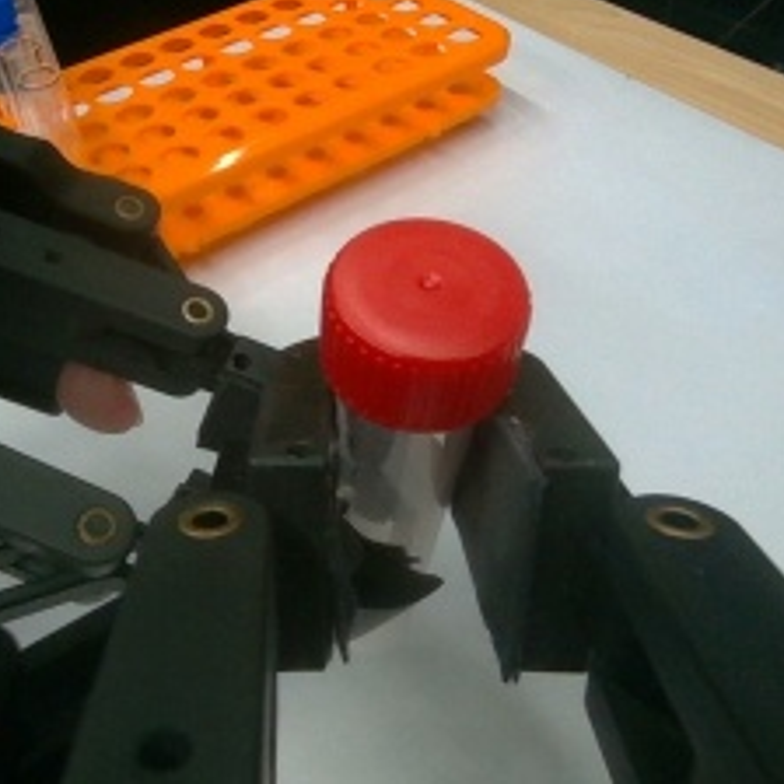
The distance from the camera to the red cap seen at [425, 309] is 7.8 centimetres.
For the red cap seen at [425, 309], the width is 2.1 centimetres.
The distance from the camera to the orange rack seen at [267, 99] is 34.1 centimetres.
